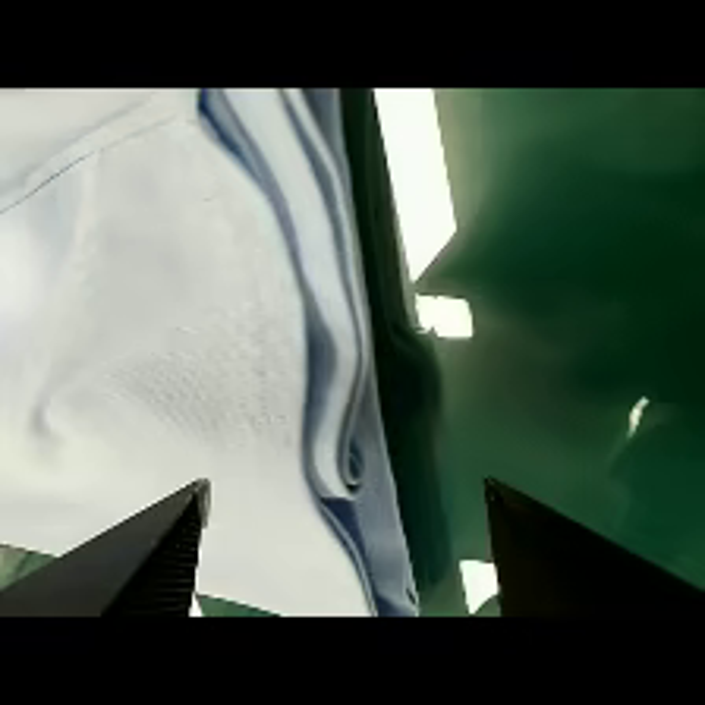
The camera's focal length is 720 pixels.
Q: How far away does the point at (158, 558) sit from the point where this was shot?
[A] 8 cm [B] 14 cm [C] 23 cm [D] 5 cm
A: [B]
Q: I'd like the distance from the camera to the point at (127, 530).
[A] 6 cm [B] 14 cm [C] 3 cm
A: [B]
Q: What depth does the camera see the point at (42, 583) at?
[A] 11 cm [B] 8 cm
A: [A]
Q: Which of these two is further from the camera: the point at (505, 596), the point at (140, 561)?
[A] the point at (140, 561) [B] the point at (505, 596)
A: [B]
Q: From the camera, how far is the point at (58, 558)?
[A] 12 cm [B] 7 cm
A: [A]
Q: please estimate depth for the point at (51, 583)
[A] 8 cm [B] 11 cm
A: [B]
